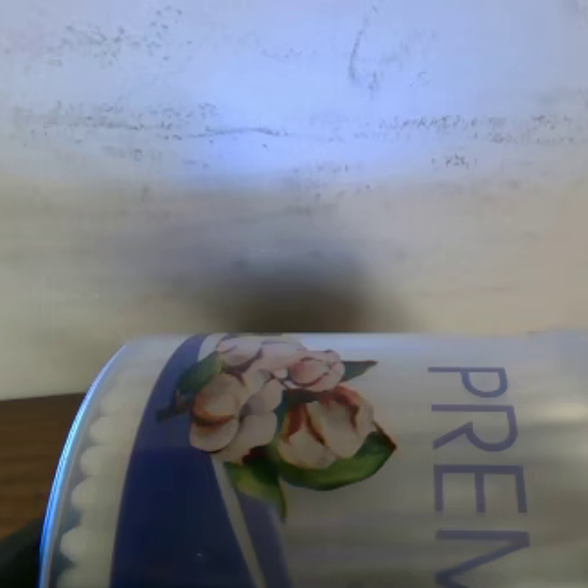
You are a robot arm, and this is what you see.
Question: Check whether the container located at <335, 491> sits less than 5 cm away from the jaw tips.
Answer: Yes

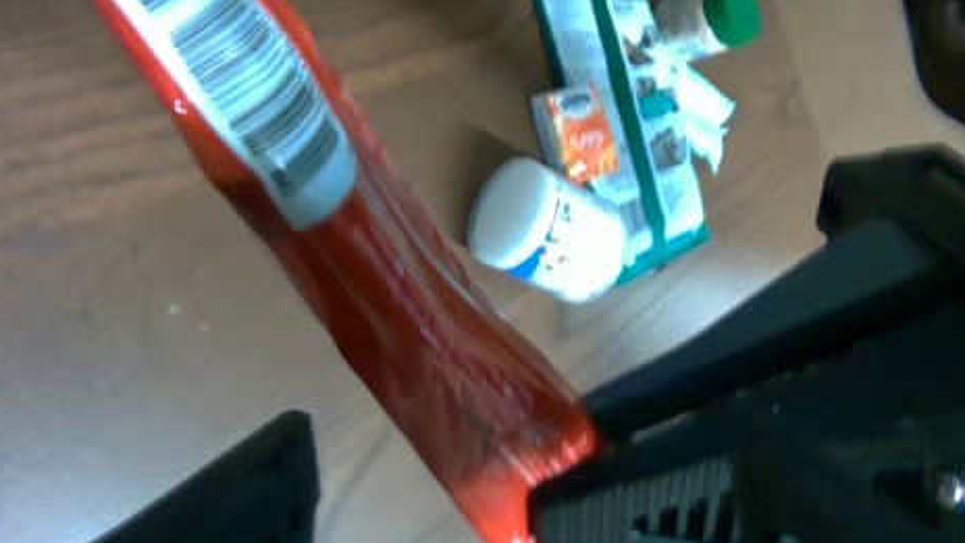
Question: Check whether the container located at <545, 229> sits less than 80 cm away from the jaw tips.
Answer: Yes

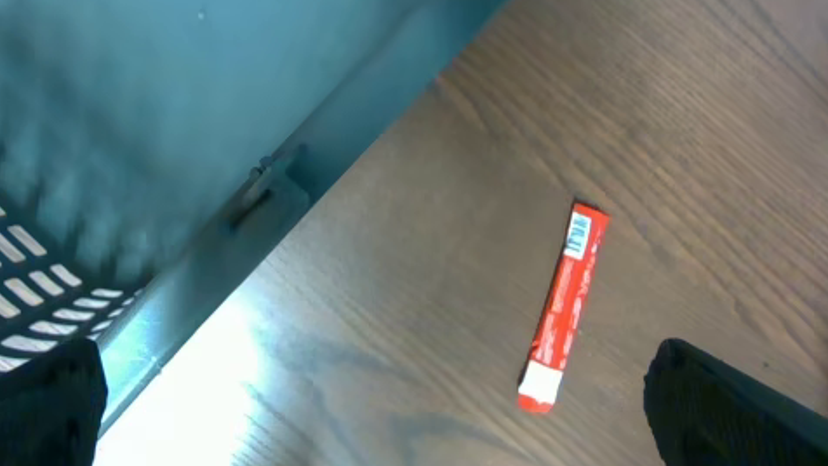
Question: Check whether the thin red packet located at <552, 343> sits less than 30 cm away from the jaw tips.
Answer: No

